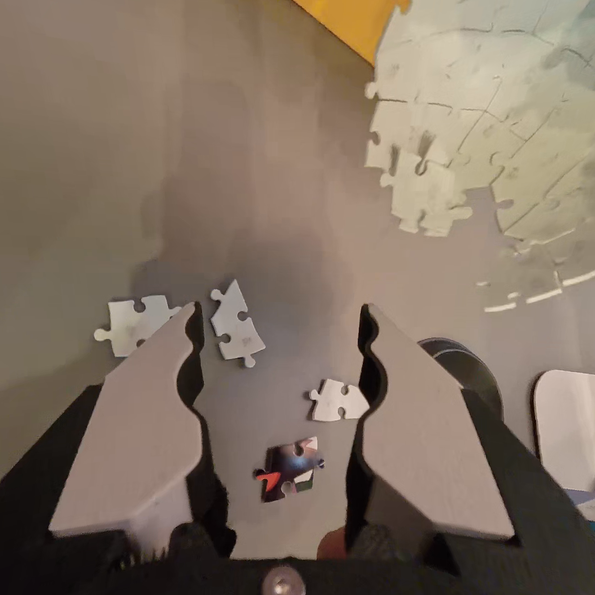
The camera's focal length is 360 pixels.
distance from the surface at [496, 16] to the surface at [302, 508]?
~0.233 m
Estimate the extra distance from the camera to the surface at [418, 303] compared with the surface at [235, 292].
~0.056 m
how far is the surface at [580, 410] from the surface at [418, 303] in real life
~0.166 m
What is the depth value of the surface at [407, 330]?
~0.245 m
